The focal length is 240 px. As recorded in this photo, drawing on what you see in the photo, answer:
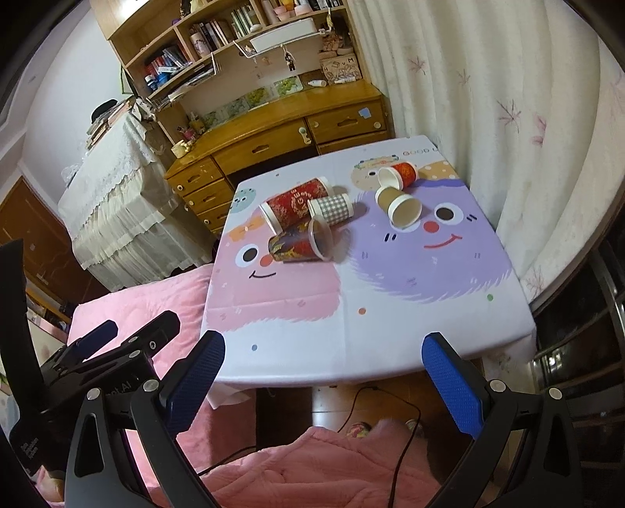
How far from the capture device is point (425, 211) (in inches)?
20.02

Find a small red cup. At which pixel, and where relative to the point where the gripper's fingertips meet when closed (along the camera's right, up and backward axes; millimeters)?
[399,174], offset (192, 263, -392)

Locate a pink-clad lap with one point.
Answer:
(313, 469)

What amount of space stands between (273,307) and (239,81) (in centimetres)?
178.8

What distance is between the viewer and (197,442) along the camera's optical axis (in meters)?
0.470

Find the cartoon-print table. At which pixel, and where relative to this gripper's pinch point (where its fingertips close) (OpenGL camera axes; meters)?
(391, 332), offset (0.123, -0.073, -0.258)

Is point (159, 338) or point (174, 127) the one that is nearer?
point (159, 338)

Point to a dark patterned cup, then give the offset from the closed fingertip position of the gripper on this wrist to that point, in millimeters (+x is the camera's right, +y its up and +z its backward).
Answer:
(297,246), offset (-43, 80, -345)

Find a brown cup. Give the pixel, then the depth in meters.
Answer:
[399, 205], 0.464 meters

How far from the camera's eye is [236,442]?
2.038 ft

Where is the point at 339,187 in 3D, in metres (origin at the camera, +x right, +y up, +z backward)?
(0.058, 0.227, -0.645)

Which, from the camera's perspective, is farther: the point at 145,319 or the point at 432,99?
the point at 145,319

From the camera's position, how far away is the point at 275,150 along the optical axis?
1157 millimetres

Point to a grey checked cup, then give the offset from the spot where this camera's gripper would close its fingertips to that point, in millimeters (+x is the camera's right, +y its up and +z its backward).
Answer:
(332, 209), offset (30, 168, -393)

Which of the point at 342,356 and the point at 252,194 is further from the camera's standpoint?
the point at 252,194

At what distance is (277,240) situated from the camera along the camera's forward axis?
498mm

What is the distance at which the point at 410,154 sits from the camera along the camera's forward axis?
2.148ft

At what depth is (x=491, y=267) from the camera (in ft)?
1.263

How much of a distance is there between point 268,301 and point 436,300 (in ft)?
1.098

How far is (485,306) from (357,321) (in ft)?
0.793

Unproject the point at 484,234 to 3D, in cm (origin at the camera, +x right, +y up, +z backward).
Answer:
(36.0, 7.4, -42.7)

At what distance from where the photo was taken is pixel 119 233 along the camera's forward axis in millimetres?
1451

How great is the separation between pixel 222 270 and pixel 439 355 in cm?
59.5
